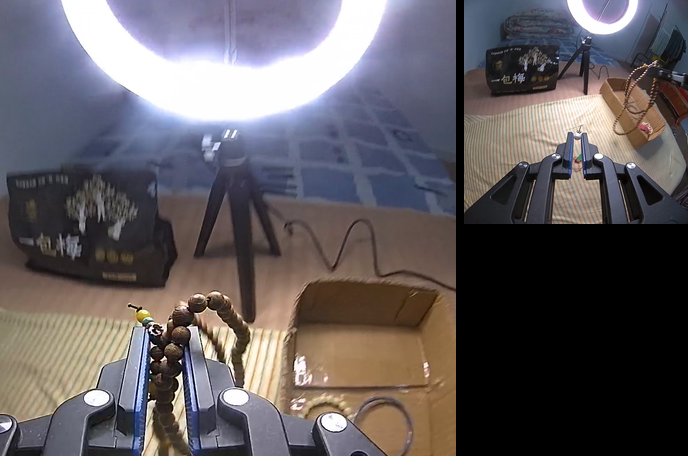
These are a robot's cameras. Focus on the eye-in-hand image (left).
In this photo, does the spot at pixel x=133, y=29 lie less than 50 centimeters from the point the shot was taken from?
yes
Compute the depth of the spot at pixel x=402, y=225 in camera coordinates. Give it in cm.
47.2 centimeters
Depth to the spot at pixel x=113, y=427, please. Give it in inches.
2.5 inches
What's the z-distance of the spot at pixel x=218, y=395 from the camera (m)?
0.077 meters
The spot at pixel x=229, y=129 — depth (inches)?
11.3 inches
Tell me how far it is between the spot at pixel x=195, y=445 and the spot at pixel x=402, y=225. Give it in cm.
51.0 centimeters
